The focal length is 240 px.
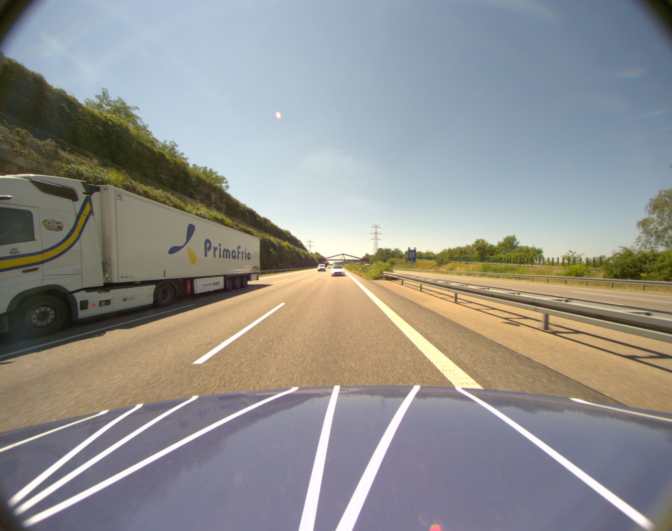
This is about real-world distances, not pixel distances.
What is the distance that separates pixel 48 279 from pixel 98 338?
1.77 m

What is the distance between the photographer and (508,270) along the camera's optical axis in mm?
36648

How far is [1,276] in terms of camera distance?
4.82 meters

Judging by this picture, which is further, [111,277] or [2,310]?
[111,277]

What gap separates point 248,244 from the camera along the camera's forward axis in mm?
17744

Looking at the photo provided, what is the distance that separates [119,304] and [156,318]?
106cm

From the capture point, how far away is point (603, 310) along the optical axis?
8754 millimetres

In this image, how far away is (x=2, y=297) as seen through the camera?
15.8 ft

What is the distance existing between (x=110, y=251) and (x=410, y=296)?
11765 millimetres

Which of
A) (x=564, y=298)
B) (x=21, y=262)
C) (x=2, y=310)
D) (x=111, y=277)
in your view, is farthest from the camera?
(x=564, y=298)

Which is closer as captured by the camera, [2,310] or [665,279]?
[2,310]

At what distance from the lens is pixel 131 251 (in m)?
7.74

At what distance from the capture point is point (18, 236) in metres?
6.42

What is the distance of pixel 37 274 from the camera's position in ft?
17.6

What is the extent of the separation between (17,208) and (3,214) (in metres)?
0.26

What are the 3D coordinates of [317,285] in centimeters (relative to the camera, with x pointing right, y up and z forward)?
(-165, -138, 1923)

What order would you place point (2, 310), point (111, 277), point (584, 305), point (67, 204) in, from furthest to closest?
point (584, 305), point (111, 277), point (67, 204), point (2, 310)

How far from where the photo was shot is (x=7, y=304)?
4.92 m

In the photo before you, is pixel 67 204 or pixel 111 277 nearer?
pixel 67 204

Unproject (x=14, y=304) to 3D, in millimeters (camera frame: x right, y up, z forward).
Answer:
(-6830, -766, 5000)

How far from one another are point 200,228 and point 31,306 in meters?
7.00

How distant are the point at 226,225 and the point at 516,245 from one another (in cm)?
5862

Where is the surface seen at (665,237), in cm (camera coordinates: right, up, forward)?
(3734, 347, 2684)
